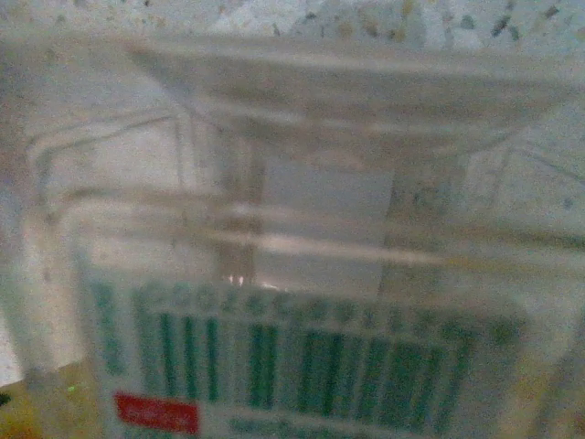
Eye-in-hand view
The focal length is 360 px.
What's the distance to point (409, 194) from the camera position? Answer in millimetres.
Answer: That's 80 millimetres.
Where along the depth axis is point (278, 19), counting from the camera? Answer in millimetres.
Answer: It's about 65 millimetres away.
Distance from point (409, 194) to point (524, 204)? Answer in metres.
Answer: That's roughly 0.023 metres.
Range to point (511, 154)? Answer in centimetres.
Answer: Approximately 7.0 centimetres.
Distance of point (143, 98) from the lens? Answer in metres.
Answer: The camera is 0.074 metres from point (143, 98).
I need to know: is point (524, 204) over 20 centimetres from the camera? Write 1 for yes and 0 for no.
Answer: 0
